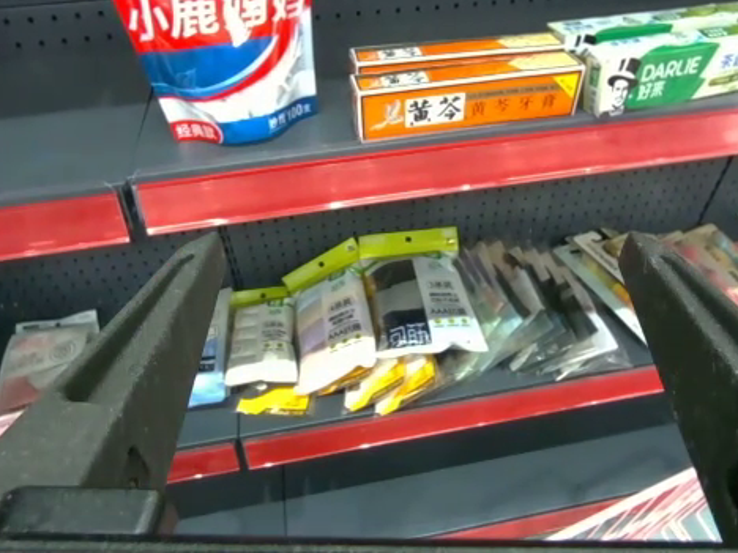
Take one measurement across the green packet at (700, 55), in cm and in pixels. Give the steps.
True size ≈ 5.8 cm
Edges: (696, 32), (707, 95)
Apparent size = sqrt((707 - 696)^2 + (95 - 32)^2) = 64 px
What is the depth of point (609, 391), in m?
0.747
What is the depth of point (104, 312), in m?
0.872
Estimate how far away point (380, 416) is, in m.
0.714
